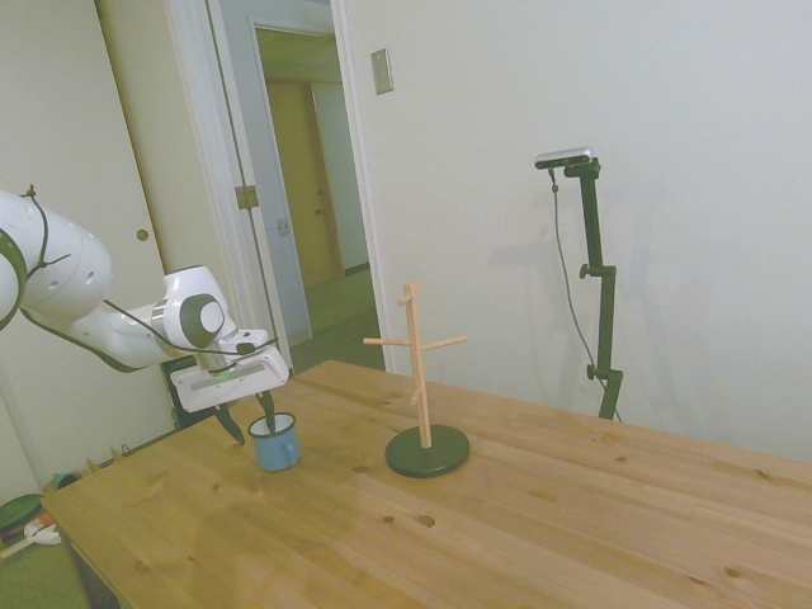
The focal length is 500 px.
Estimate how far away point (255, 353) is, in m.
0.879
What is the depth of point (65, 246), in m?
0.535
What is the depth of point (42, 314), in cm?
57.5
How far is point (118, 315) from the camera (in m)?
0.780
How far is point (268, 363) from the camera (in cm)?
89.8
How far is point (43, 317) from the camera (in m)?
0.595
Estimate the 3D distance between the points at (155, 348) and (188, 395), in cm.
17.7
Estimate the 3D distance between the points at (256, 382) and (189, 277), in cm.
22.2
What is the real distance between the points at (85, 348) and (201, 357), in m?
0.180
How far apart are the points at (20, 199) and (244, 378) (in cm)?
47.4
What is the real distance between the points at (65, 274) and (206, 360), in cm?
35.4
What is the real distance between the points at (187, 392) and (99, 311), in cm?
23.2
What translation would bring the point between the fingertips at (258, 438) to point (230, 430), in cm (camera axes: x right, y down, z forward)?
-4.7, -2.0, -2.0
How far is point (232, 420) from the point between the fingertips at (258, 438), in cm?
5.9
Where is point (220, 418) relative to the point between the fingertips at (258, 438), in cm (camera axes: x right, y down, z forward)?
-6.3, -4.6, -2.9
